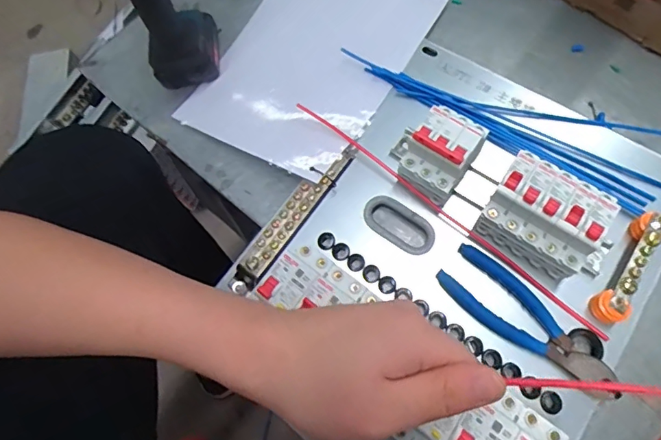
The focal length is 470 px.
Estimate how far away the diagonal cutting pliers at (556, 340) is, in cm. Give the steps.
Edges: (442, 270), (592, 380)
Physical size parallel to the image plane ~ 15.9 cm
Apparent size = sqrt((592 - 442)**2 + (380 - 270)**2) = 186 px
Distance = focal length * physical size / apparent size = 470 * 15.9 / 186 = 40.2 cm
